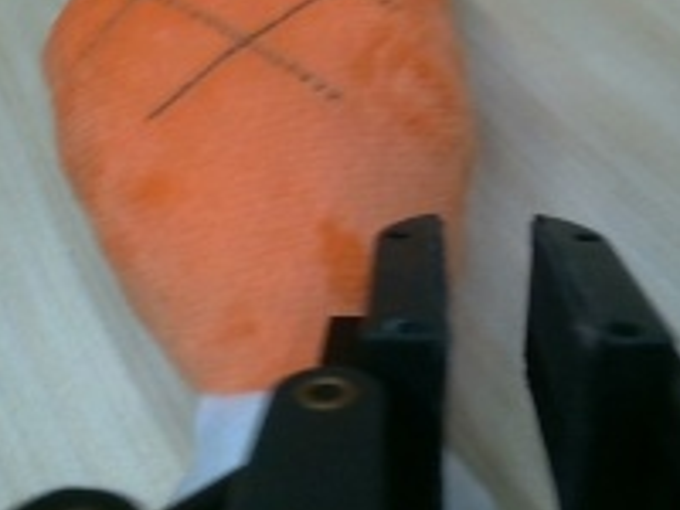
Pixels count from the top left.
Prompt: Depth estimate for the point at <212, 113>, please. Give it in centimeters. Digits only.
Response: 11.7

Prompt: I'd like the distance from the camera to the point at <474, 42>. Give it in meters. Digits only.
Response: 0.171

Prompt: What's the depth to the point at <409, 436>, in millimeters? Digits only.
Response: 74

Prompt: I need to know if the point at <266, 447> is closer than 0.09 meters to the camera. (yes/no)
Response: Yes

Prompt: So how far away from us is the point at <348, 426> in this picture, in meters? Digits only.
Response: 0.065

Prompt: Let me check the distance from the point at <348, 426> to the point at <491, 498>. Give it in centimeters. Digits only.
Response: 8.0

